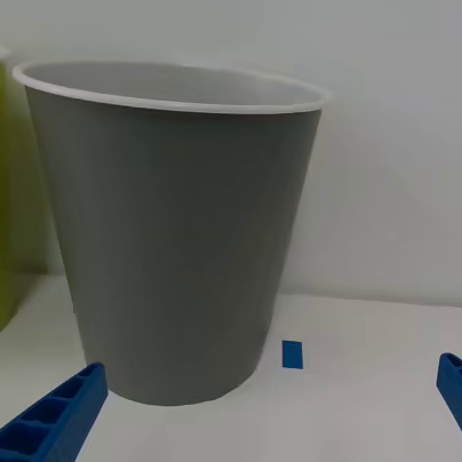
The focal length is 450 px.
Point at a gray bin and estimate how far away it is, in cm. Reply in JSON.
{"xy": [174, 223], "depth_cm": 26.4}
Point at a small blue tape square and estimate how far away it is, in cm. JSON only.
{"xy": [292, 356], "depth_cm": 41.2}
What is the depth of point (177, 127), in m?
0.23
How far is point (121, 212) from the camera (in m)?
0.26
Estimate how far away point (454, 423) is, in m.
0.36
